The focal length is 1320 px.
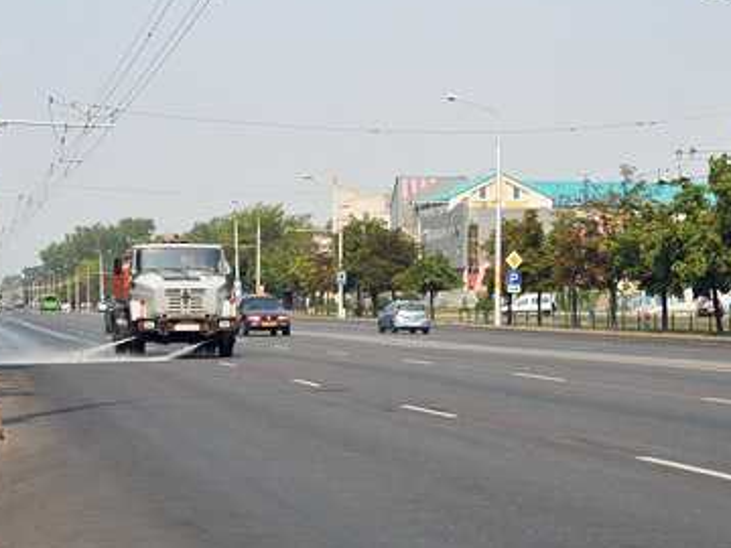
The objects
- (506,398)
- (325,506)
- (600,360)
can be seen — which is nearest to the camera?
(325,506)

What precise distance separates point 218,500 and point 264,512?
2.42 feet

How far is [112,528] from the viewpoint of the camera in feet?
28.5

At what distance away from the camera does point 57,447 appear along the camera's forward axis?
1363cm

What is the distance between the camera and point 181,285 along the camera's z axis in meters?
32.2

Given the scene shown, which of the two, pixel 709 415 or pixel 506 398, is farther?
pixel 506 398

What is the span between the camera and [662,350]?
1493 inches

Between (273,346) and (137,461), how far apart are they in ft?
95.2

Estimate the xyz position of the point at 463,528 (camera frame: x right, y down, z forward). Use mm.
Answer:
(621, 1608, 8363)

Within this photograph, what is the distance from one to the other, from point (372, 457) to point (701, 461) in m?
2.94

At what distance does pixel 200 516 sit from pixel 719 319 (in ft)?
151

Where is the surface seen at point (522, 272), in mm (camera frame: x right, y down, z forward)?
(8967, -63, 75270)

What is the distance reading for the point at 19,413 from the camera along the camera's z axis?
1784 centimetres

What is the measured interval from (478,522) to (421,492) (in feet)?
4.67

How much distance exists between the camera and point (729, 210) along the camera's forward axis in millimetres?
50386

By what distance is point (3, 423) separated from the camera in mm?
16392

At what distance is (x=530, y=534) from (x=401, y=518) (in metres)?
1.05

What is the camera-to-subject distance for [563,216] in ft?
226

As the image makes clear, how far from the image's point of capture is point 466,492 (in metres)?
9.93

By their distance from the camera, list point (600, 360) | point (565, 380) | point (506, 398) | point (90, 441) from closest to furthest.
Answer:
point (90, 441) → point (506, 398) → point (565, 380) → point (600, 360)

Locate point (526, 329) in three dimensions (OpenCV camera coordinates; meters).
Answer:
(7.57, 2.62, 61.99)

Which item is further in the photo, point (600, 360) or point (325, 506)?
point (600, 360)

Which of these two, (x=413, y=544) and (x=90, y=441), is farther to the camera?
(x=90, y=441)
